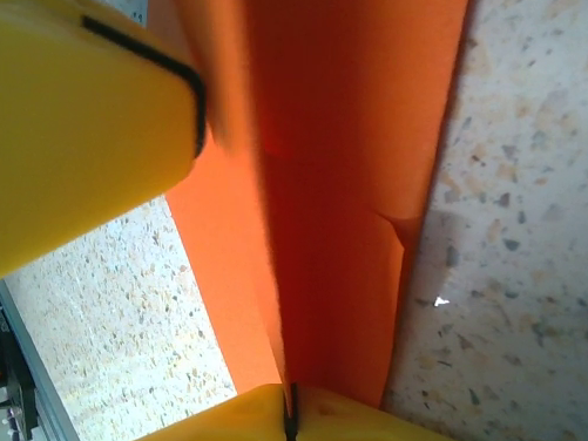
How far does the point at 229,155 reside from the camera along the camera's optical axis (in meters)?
0.10

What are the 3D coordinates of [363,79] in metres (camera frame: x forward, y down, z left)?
(0.071, -0.022, -0.011)

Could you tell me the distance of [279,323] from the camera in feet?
0.29

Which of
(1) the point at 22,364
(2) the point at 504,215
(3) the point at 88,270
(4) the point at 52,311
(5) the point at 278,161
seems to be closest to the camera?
(2) the point at 504,215

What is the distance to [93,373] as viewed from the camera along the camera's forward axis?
0.739 feet

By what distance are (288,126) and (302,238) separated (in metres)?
0.02

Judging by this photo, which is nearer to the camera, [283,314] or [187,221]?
[283,314]

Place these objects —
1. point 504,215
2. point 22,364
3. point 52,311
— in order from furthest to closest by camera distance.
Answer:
point 22,364 → point 52,311 → point 504,215

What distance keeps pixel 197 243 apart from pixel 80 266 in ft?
0.40

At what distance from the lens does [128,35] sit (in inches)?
3.00

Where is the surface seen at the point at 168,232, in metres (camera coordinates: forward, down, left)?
(0.137, 0.004, 0.038)

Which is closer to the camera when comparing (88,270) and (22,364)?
(88,270)

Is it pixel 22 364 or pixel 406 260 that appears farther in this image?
pixel 22 364

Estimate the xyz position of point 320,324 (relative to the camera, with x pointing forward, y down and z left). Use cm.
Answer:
(8.5, 1.9, -0.5)

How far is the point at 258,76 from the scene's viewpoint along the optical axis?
82 mm

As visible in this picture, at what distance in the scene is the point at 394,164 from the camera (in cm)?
7.0

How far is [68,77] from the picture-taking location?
5.1 centimetres

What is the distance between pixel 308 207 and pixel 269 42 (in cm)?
2.9

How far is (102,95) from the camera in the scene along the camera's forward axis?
54mm

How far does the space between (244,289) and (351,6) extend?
6.3cm

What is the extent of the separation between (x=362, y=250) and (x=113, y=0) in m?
0.12

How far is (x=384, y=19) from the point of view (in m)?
0.07
